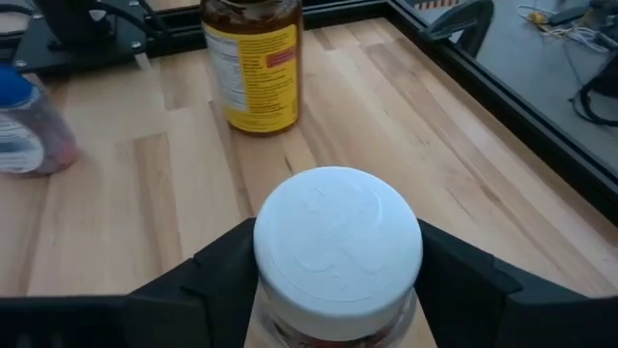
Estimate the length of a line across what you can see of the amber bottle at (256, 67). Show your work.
Physical size: about 6.6 cm
Edges: (213, 67), (300, 67)
Size in the image = 300 - 213 = 87 px
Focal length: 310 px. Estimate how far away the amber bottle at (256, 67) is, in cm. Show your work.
Distance from the camera = focal length * physical size / size in the image = 310 * 6.6 / 87 = 23.5 cm
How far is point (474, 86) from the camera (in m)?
0.318
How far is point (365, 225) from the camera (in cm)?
9.2
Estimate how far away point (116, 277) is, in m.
0.201
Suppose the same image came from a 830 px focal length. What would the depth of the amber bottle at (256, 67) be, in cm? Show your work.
Distance from the camera = focal length * physical size / size in the image = 830 * 6.6 / 87 = 63.0 cm
